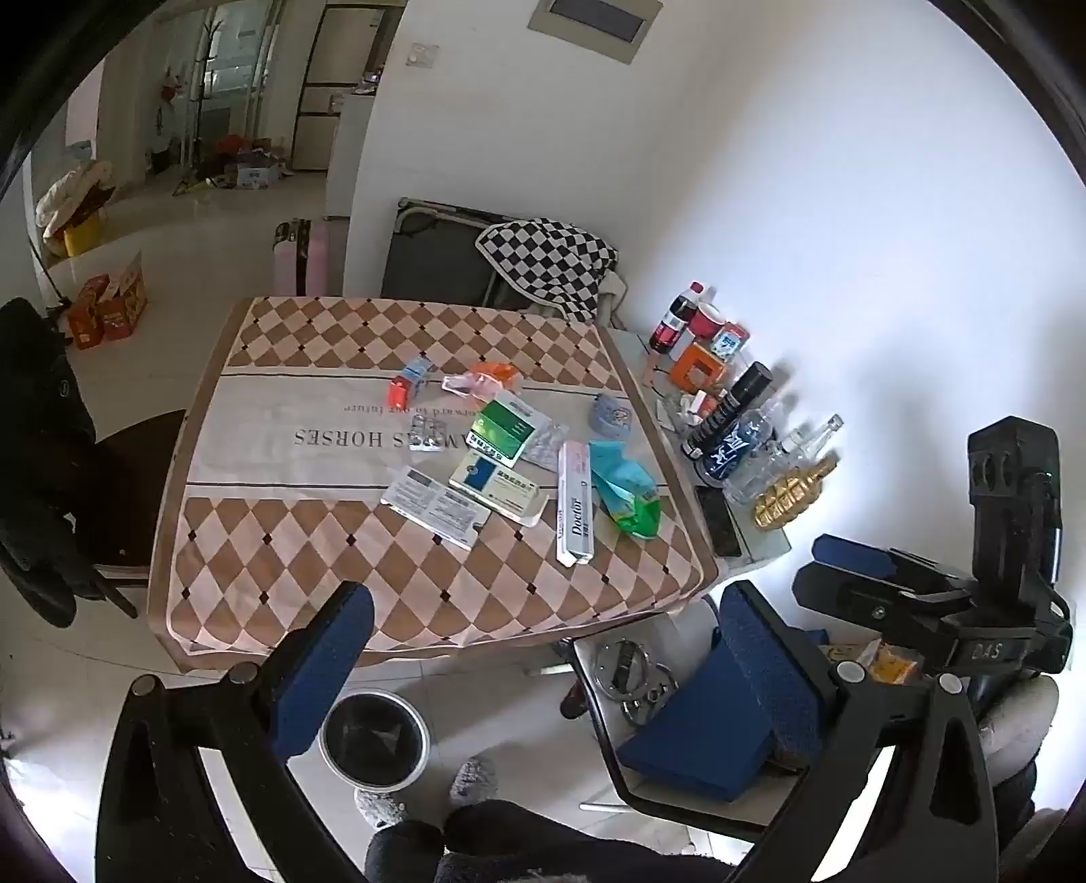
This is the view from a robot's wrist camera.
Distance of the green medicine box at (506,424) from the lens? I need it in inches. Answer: The camera is 19.2 in from the green medicine box at (506,424).
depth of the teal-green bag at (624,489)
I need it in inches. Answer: I'd say 20.5 in.
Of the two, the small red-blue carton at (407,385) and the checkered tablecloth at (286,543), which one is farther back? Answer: The small red-blue carton is further away.
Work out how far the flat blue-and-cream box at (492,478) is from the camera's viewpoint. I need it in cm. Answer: It's roughly 48.0 cm from the lens.
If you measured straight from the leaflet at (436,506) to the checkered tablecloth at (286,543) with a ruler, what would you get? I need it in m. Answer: Looks like 0.169 m.
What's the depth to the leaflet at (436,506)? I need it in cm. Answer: Its depth is about 43.6 cm.
